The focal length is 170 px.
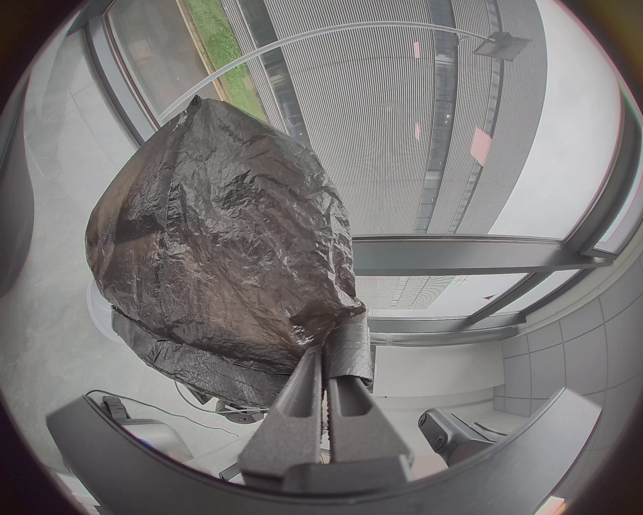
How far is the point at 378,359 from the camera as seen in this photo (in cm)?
196.6

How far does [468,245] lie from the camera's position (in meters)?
0.621

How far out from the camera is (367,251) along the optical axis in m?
0.741

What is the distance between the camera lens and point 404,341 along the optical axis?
6.259ft

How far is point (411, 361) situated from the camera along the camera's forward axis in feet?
6.162

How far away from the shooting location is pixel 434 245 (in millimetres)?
677

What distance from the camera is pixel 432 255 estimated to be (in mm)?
649

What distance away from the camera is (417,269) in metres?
0.638

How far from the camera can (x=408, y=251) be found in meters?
0.692
